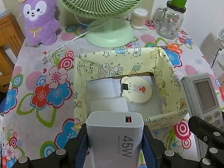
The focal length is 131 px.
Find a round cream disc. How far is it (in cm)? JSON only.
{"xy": [137, 90], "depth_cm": 30.8}
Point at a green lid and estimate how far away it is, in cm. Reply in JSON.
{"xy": [179, 0], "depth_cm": 30.5}
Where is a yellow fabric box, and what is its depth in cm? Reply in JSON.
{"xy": [91, 68], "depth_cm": 28.5}
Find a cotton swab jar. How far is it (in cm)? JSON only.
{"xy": [139, 17], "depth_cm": 41.8}
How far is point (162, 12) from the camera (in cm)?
38.2
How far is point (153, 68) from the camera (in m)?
0.32
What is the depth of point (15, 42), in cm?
39.8
